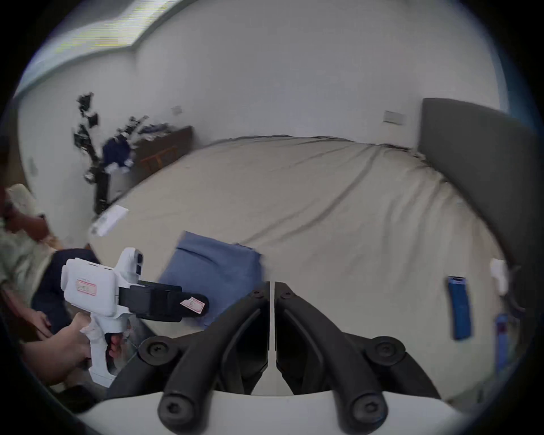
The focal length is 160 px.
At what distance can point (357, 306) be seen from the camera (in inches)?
8.90

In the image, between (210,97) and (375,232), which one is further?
(210,97)

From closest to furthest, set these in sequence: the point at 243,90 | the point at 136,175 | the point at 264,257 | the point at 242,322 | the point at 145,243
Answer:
the point at 242,322
the point at 264,257
the point at 145,243
the point at 243,90
the point at 136,175

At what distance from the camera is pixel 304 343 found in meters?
0.06

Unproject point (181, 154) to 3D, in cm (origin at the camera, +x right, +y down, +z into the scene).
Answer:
(-102.7, -72.1, 155.8)

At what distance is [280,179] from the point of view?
24.49 inches

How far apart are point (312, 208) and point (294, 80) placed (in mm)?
1193

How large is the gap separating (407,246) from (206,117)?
1.89m

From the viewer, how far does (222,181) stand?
66.9 centimetres

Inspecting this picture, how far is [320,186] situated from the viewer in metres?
0.55

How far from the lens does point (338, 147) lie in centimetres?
95.7

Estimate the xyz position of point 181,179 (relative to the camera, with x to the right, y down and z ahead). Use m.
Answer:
(-0.489, -0.206, 0.772)

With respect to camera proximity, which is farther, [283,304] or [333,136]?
[333,136]

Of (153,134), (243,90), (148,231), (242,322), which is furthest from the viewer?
(153,134)

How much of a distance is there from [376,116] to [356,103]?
0.19m

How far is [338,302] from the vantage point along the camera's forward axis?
0.24m

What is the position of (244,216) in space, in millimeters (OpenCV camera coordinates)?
(-80, -5, 460)

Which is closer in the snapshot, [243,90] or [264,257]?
[264,257]

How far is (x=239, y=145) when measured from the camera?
47.16 inches

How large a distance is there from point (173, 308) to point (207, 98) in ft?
5.92

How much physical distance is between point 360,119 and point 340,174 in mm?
831

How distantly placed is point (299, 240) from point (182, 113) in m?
1.99

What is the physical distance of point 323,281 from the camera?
0.910ft
